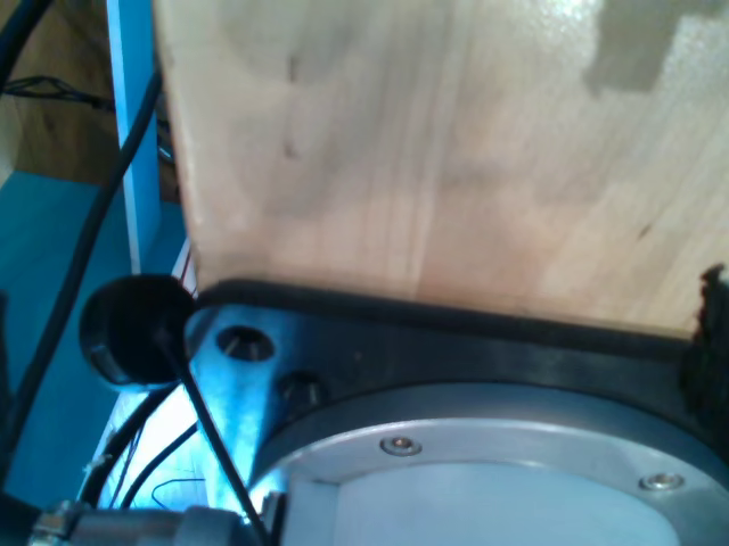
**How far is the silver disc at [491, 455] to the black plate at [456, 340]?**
2.9 cm

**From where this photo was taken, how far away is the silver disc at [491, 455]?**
14.0 cm

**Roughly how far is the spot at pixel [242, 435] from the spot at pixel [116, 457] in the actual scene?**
6.5 cm

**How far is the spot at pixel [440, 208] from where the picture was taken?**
11.0 cm

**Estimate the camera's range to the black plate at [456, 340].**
12.7 cm

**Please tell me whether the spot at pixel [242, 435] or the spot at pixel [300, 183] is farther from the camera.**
the spot at pixel [242, 435]

